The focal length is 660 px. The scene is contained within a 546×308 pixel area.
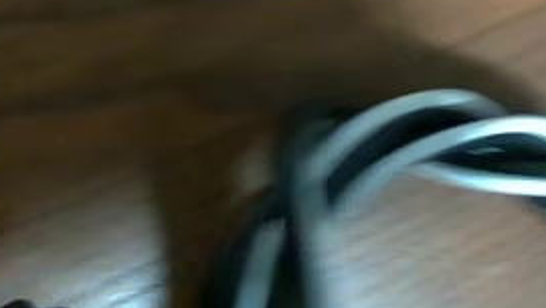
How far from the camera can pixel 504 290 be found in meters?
0.150

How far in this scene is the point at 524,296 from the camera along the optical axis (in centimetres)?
15.2

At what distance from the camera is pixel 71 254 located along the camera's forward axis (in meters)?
0.123

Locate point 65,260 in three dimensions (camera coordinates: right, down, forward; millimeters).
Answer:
(-37, 19, 123)

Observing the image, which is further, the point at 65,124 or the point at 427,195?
the point at 427,195

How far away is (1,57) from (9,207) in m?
0.026

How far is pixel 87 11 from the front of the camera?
0.116 metres

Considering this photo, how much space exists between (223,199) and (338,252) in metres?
0.027

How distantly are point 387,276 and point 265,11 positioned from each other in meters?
0.061

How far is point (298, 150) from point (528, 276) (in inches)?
2.61

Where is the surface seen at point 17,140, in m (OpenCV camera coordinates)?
(-0.044, -0.002, 0.117)

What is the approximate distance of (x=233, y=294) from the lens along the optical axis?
0.404ft

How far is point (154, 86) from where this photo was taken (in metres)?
0.122

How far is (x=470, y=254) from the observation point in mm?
146

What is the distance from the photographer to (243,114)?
127mm

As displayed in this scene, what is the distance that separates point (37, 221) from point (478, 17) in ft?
0.315

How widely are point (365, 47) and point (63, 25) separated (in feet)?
0.186

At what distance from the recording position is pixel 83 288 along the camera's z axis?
124 mm

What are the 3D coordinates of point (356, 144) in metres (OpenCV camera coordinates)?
(0.017, -0.002, 0.129)
